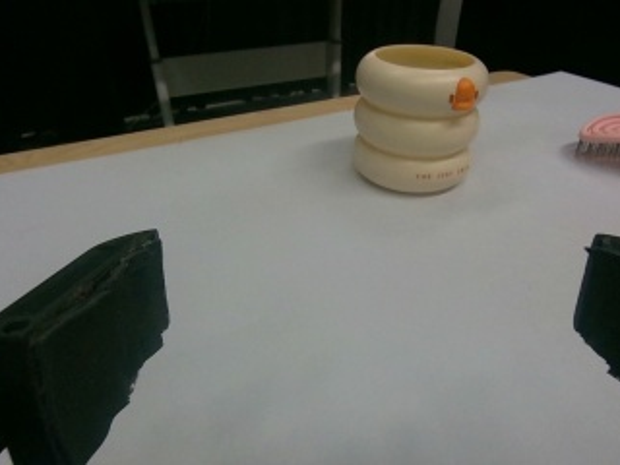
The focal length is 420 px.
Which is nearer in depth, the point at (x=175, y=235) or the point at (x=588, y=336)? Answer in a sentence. Of the point at (x=175, y=235) and the point at (x=588, y=336), the shallower in depth is the point at (x=588, y=336).
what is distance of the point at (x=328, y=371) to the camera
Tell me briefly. The scene depth at the point at (x=328, y=371) is 20.8cm.
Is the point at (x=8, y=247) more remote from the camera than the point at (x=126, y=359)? Yes.
